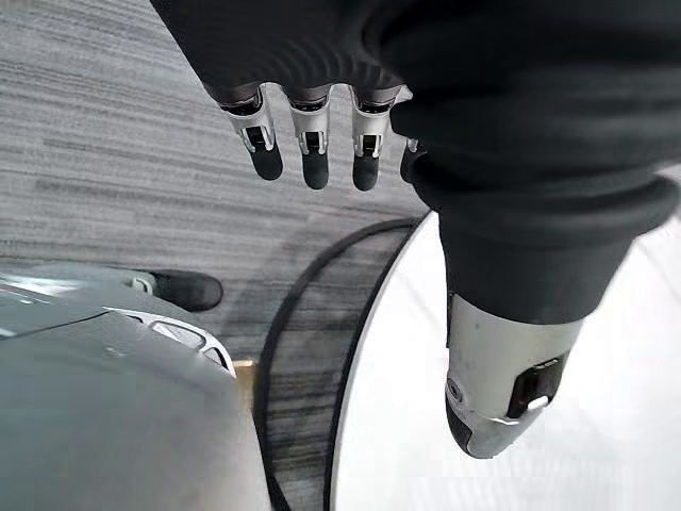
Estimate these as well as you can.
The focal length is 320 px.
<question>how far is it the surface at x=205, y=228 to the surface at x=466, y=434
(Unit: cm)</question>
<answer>Approximately 55 cm.</answer>
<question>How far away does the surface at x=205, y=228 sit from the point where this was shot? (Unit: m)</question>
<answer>I'd say 0.56 m.</answer>
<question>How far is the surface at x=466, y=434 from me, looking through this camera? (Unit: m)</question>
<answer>Maybe 0.10 m.</answer>
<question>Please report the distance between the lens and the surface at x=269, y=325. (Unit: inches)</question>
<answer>Depth: 23 in.</answer>
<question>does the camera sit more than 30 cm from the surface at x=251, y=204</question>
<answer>Yes</answer>
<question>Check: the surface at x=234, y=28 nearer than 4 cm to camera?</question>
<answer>No</answer>
